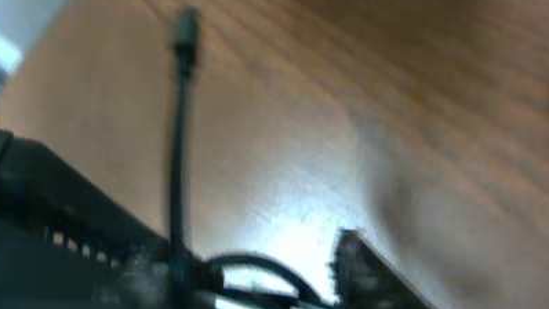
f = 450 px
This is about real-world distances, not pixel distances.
Straight-line distance, the point at (137, 14) to the point at (145, 115)? ~8.2 centimetres
Straight-line distance, the point at (324, 262) to the point at (105, 101)? ~21.9 centimetres
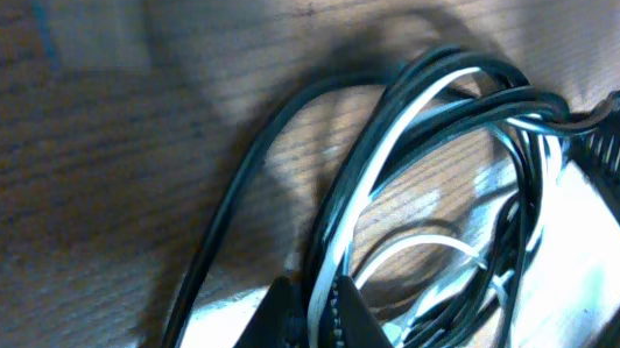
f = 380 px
Straight-line distance, the point at (80, 271) to the point at (9, 157)? ~2.6 centimetres
Straight-line distance, the point at (502, 197) to the point at (579, 76)? ~8.8 centimetres
